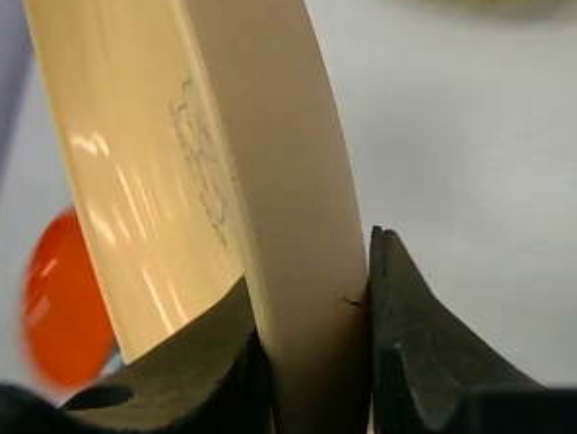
Give the depth of the surface at (123, 308) relative to the camera. Use inches. Format: JSON
=> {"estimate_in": 10.3}
Taking 40 inches as the threshold, is the surface at (430, 10) beyond it from the camera? Format: JSON
=> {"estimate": false}
Tell me if the tan plate at (158, 106) is beyond 15 inches from the camera. Format: JSON
=> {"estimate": false}
Tell me how far into the scene the surface at (548, 55) sits, measured from the camera. Use inches. Format: JSON
=> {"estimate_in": 15.0}
Could you tell me how far apart the tan plate at (158, 106) and the surface at (430, 10) really are? Use inches. Format: JSON
=> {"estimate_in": 10.2}
Quick one: depth of the surface at (189, 343)? Use inches. Format: JSON
=> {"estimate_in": 3.7}
What is the depth value of the surface at (373, 314)? Use inches. Format: JSON
=> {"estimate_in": 4.1}
If I'm looking through this camera, how far away is the surface at (276, 224)? Use inches. Format: JSON
=> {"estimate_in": 3.8}
